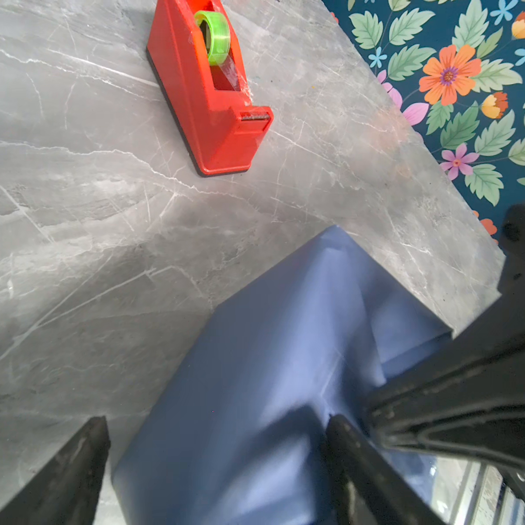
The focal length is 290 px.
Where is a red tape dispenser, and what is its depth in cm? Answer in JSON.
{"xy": [194, 44], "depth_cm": 25.0}
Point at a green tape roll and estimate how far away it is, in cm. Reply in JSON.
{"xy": [211, 20], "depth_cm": 25.1}
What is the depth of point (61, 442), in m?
0.172
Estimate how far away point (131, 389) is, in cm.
19.7
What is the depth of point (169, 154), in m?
0.280
